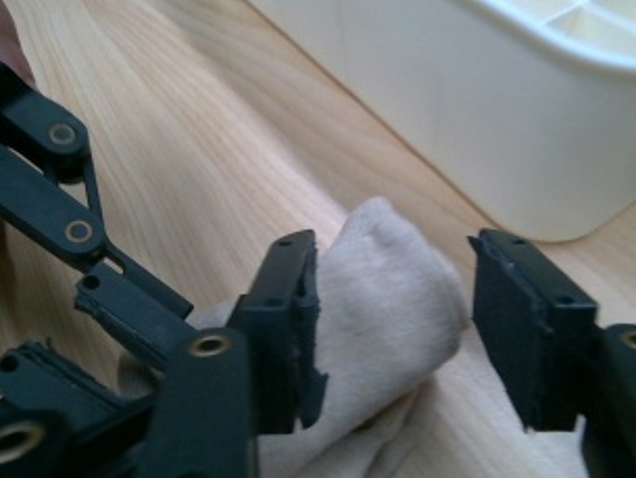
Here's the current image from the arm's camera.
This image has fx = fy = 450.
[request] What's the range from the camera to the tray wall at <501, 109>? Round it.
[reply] 12 centimetres
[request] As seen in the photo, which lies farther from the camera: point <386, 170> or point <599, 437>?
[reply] point <386, 170>
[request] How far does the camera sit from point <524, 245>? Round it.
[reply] 8 centimetres
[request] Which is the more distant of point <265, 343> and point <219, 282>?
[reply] point <219, 282>
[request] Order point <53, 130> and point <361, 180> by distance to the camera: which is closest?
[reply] point <53, 130>
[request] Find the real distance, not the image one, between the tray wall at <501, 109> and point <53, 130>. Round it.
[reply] 11 centimetres
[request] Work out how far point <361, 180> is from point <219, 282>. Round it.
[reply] 7 centimetres
